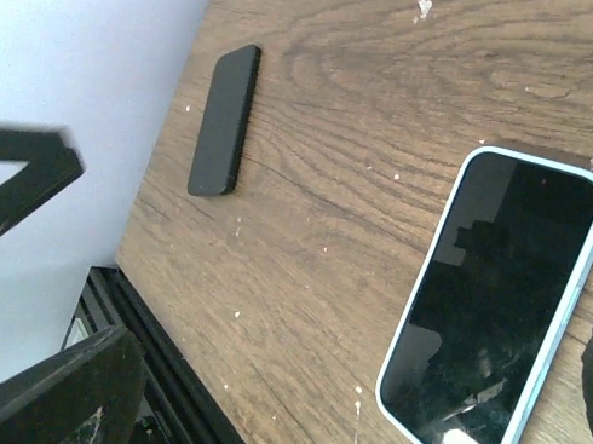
From the wrist camera view, is the phone located at 524,220 on the gripper's left side?
(1) Yes
(2) No
(2) No
How far ahead of your fingertips is the phone located at 524,220, counting only the way the gripper faces?
(1) 0.20 metres
(2) 0.12 metres
(3) 0.33 metres
(4) 0.55 metres
(2) 0.12 metres
